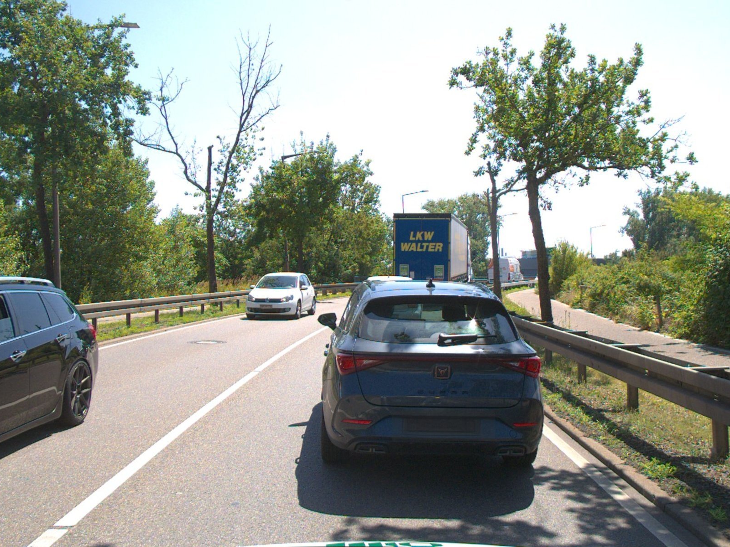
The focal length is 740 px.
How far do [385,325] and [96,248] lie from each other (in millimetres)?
25238

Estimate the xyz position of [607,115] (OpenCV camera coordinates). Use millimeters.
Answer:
(4936, -3078, 15118)

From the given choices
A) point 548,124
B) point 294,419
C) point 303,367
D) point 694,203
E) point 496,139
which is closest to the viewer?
point 294,419

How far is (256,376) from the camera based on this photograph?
11.0 meters

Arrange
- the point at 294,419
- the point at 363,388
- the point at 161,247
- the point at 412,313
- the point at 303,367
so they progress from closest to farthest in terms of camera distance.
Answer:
the point at 363,388, the point at 412,313, the point at 294,419, the point at 303,367, the point at 161,247

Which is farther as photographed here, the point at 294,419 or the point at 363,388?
the point at 294,419

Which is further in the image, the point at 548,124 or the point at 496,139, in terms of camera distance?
the point at 496,139

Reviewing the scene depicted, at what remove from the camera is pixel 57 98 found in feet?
51.8

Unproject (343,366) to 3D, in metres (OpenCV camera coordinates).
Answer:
(-0.15, 0.64, 5.28)

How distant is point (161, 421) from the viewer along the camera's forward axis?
7421 millimetres

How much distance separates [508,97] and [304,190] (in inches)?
951

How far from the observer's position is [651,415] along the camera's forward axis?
7.41 metres

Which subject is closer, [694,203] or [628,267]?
[694,203]

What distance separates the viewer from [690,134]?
48.1ft

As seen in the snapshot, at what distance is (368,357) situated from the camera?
511 centimetres

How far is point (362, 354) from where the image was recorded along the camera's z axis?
5158 mm

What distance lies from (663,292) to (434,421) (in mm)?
18252

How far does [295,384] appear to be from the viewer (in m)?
10.3

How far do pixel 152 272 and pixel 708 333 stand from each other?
23.9m

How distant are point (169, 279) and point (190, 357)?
2257 centimetres

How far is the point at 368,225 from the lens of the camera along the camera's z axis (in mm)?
56000

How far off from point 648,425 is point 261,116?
903 inches

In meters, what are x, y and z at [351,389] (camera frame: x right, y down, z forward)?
(-0.10, 0.77, 5.13)
